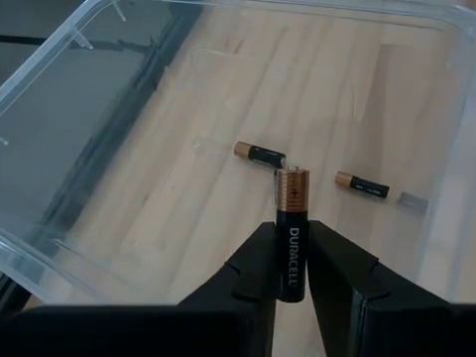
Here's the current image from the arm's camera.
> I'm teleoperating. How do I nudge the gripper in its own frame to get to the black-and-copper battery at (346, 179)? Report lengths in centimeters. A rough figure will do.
6 right, 4 down and 16 forward
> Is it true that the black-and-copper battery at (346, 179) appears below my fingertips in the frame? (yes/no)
no
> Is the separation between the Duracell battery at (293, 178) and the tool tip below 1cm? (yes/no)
no
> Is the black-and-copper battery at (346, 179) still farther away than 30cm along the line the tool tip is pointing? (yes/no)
no
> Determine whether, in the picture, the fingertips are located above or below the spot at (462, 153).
below
